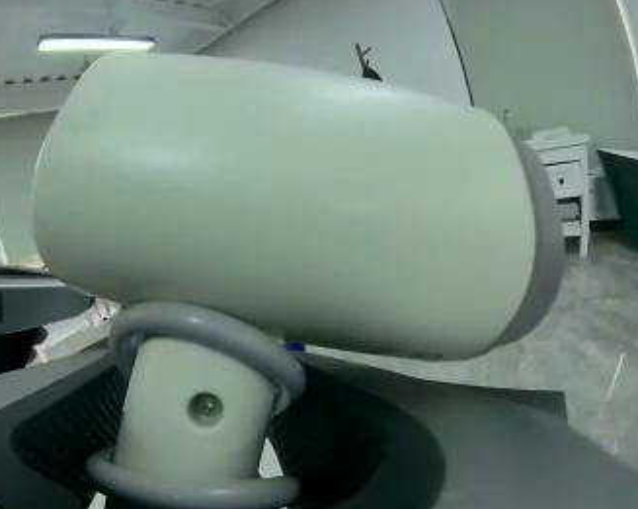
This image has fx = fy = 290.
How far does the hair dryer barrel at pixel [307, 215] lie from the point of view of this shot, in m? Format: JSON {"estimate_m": 0.07}
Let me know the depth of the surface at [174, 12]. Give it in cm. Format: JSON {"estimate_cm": 184}
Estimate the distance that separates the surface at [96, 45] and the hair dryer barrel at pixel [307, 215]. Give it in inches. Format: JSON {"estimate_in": 106}
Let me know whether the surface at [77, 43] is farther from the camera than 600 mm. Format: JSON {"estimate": true}
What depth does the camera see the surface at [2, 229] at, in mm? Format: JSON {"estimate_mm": 2034}
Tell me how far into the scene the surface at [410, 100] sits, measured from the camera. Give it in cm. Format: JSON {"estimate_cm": 8}
